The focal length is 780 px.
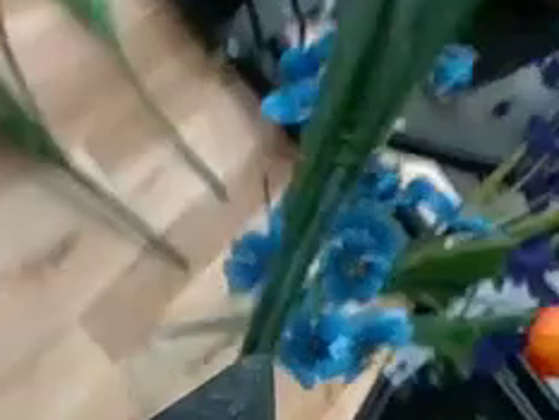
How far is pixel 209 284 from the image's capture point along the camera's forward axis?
618mm

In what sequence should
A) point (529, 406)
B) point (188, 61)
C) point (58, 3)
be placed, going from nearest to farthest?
point (58, 3) < point (188, 61) < point (529, 406)

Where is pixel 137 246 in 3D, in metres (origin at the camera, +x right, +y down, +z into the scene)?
(-0.103, 0.028, 0.588)

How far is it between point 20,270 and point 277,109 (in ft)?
0.85

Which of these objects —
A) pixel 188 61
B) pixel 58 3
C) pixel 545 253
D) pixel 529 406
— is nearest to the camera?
pixel 545 253

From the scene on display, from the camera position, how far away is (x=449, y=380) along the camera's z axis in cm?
81.8

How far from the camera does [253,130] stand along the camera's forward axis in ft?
2.38

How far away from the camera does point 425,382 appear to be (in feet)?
2.77

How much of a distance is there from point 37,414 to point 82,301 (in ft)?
0.28

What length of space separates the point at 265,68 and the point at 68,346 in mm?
335

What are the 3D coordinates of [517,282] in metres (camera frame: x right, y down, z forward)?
(0.118, 0.036, 0.372)

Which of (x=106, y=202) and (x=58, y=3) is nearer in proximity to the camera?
(x=106, y=202)

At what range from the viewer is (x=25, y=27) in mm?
606

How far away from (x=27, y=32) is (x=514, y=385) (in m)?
0.57

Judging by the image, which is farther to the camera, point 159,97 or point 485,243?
point 159,97

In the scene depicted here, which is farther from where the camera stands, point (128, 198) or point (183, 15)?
point (183, 15)

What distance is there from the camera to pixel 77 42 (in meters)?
0.63

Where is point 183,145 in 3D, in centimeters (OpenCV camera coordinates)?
(-7.7, -5.2, 66.1)

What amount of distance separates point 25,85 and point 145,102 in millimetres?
101

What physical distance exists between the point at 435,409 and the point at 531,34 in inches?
25.42

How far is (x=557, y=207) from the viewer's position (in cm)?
39.6

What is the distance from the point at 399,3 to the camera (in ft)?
0.52

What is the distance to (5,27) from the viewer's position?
594 millimetres
